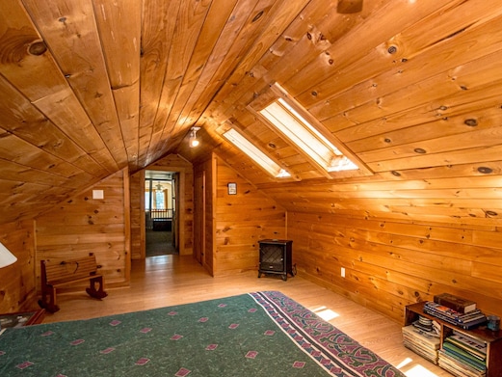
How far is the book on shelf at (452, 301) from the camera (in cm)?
257.2
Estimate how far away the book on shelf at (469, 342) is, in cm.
239.3
